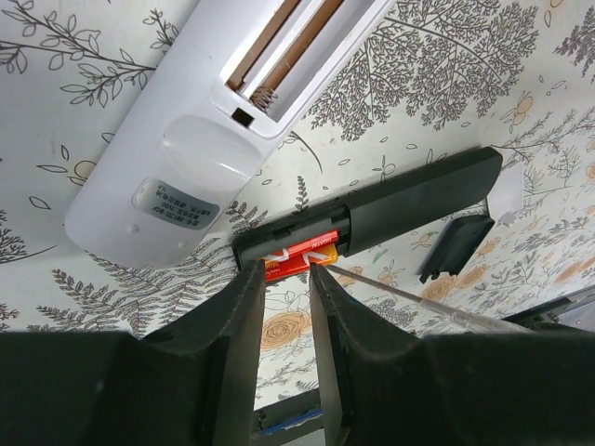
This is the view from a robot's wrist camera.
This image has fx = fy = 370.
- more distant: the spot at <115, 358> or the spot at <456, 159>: the spot at <456, 159>
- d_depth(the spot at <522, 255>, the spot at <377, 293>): 7.7 centimeters
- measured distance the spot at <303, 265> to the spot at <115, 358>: 14.6 centimeters
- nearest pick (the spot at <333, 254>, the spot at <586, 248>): the spot at <333, 254>
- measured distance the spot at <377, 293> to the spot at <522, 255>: 17.5 centimeters
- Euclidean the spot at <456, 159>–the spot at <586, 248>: 34.2 centimeters
